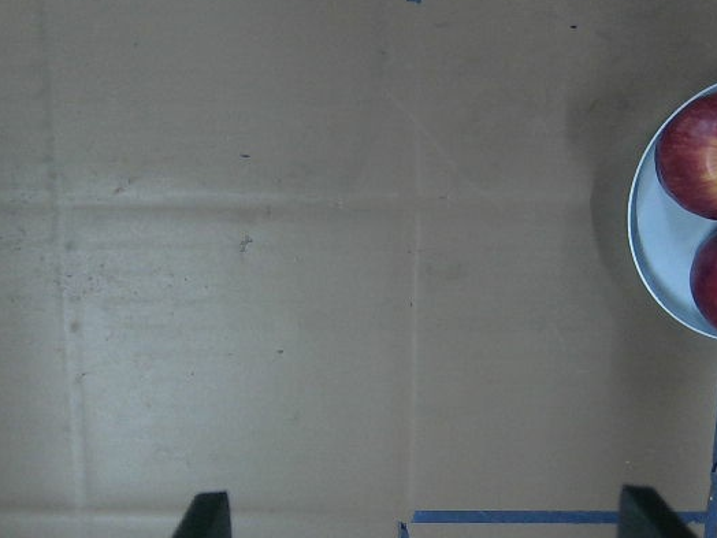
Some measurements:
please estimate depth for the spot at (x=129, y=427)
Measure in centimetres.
46.8 centimetres
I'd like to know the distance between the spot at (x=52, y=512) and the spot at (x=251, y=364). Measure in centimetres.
19.1 centimetres
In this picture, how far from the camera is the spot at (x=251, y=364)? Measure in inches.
18.0 inches
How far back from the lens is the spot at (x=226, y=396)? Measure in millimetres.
462 millimetres
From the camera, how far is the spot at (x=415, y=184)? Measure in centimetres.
43.6 centimetres
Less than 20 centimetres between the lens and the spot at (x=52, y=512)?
No
